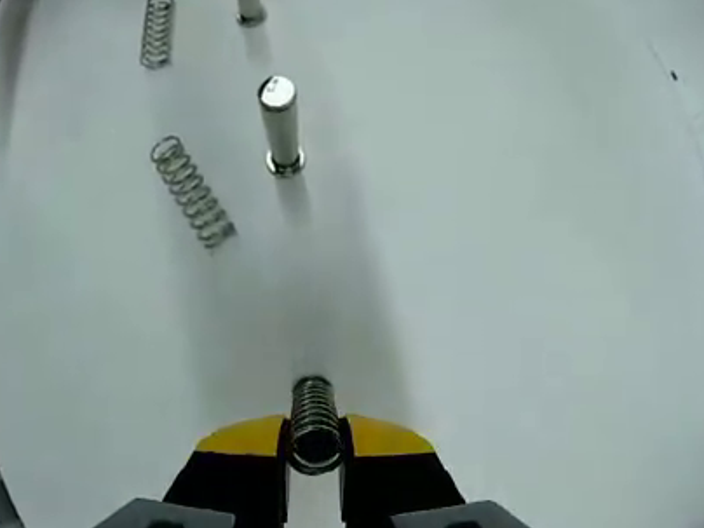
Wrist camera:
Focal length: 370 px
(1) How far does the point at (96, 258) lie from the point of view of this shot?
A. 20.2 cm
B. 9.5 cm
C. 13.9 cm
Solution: C.
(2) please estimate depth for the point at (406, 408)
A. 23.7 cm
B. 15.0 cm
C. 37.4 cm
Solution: B.
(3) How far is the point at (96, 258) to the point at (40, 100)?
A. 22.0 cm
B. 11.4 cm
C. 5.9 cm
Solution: B.
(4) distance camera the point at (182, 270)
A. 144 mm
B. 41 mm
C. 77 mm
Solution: A.
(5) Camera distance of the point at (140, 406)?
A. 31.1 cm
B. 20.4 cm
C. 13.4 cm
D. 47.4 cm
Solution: C.
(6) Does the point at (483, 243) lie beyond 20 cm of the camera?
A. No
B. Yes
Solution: A.
